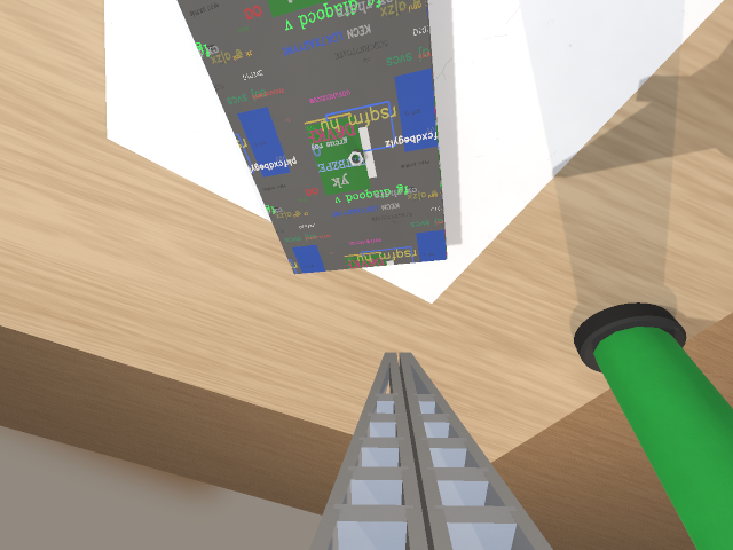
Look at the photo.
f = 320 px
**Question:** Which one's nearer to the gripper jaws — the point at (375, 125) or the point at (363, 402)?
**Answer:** The point at (375, 125).

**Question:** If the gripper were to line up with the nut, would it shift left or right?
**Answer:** Left.

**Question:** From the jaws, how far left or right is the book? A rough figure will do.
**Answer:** Left: 42 mm.

